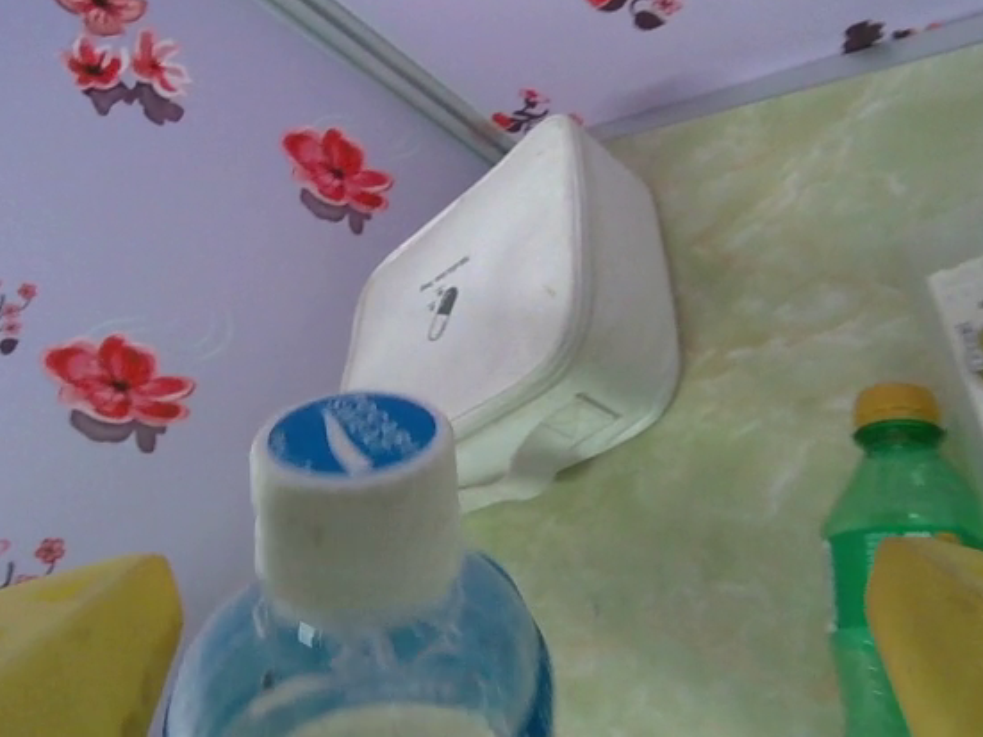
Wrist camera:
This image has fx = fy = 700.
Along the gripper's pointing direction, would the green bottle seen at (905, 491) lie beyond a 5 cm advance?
Yes.
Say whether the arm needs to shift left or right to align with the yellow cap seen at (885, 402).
right
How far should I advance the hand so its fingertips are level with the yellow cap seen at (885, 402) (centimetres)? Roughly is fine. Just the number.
16
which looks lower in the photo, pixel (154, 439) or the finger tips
The finger tips.
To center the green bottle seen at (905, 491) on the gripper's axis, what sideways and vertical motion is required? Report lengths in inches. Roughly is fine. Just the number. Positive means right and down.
[5, 3]
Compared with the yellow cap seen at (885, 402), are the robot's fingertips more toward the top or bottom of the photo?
Bottom.
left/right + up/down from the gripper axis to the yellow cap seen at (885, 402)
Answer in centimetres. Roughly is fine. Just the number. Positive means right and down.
[14, 7]
